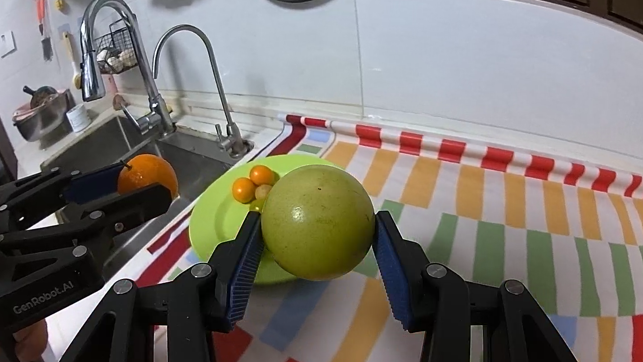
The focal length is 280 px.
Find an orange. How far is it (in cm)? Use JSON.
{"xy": [142, 171], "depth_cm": 14.1}
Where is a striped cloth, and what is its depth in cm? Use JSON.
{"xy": [317, 350], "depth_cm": 19.4}
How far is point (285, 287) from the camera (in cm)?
25.5
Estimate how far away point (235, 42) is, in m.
0.51
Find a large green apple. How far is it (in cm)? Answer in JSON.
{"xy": [317, 215], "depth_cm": 9.4}
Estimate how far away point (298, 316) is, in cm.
22.5
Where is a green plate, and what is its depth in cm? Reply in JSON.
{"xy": [218, 215], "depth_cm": 34.2}
